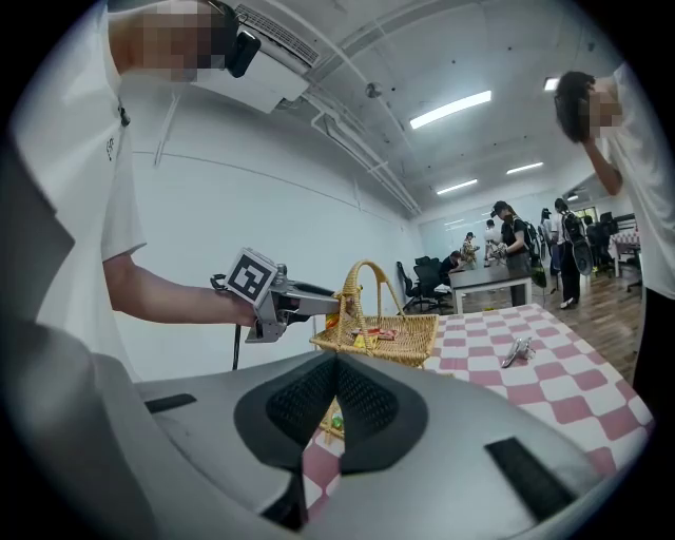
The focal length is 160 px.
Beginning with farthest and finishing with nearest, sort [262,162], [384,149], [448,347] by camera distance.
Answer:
1. [384,149]
2. [262,162]
3. [448,347]

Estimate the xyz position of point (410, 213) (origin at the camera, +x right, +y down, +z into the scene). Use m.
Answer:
(2.628, -1.941, 5.210)

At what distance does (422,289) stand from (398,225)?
2010mm

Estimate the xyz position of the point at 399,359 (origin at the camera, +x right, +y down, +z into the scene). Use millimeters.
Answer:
(75, 111, 170)

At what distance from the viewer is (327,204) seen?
192.1cm

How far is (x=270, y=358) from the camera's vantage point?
1.066 m

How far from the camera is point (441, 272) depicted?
3.557m

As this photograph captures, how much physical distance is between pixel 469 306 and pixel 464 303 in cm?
30.0

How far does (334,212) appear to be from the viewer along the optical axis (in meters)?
1.999

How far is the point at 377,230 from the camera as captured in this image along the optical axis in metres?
2.884

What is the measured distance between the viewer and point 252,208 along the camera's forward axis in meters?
1.177

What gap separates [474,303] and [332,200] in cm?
329.5

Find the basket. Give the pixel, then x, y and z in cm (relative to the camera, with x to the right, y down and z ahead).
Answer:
(385, 339), at (9.1, 13.4, 27.8)

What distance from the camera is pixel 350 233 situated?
2.185 metres

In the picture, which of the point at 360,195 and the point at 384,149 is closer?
the point at 360,195

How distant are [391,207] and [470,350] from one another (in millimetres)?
4131

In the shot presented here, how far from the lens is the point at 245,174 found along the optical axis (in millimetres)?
1151

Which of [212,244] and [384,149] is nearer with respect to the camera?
[212,244]
